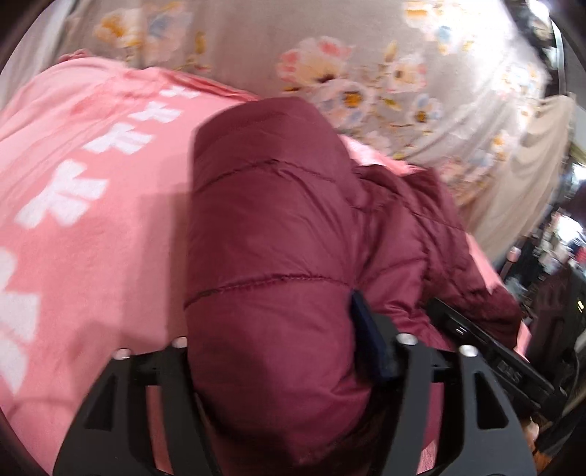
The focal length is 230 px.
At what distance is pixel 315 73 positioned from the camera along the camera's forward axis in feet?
1.59

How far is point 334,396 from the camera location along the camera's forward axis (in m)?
0.06

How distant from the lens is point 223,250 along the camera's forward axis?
0.283 ft

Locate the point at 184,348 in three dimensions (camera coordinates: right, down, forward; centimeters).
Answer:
(-4.4, 4.5, 7.6)

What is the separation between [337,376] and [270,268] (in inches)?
1.86

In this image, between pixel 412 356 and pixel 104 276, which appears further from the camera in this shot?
pixel 104 276

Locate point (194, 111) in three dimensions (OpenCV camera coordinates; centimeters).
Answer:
(-21.0, -26.9, 39.5)

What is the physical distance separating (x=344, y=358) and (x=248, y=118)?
0.465 ft

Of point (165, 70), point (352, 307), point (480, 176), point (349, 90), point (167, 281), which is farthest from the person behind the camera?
point (480, 176)

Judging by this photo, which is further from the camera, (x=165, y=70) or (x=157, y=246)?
(x=165, y=70)

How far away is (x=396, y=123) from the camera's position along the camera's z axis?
67.1cm

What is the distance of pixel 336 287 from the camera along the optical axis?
93 mm

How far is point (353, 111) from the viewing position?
0.62m

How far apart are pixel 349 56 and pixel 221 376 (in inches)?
26.78

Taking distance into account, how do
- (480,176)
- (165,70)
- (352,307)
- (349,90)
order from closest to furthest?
(352,307) → (165,70) → (349,90) → (480,176)

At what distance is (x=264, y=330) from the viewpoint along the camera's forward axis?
68mm

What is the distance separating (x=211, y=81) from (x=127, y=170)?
17.33 inches

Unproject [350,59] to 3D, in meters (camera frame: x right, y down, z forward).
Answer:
(0.155, -0.482, 0.454)

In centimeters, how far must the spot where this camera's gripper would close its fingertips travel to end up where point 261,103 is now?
13.0

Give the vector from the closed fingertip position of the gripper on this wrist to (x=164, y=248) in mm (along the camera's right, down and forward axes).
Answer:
(-104, -26, 30)

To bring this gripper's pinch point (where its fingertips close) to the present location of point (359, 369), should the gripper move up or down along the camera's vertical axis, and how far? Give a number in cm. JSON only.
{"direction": "down", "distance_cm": 1.8}

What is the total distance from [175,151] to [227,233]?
0.26 meters

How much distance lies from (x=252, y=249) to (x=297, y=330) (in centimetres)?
3.4

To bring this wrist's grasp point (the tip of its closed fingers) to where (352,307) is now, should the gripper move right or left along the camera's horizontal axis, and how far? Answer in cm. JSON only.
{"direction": "right", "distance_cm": 2.7}

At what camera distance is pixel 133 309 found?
0.11 m

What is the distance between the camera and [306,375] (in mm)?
63
